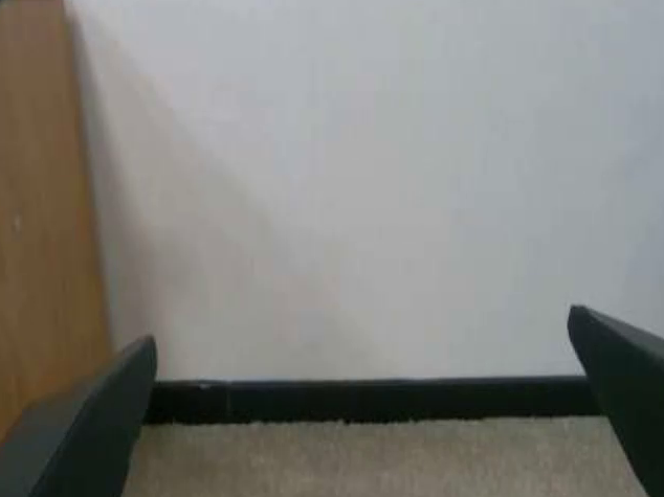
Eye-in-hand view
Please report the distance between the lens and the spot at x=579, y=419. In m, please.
Approximately 0.761 metres
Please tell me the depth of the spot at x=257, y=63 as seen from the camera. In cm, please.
Approximately 59.8 centimetres
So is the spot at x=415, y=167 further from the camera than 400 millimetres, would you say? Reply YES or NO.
YES
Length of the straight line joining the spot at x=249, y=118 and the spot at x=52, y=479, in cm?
Approximately 55.4 centimetres
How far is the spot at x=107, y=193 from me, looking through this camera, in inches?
Approximately 25.0 inches
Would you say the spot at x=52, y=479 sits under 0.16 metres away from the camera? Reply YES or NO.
YES
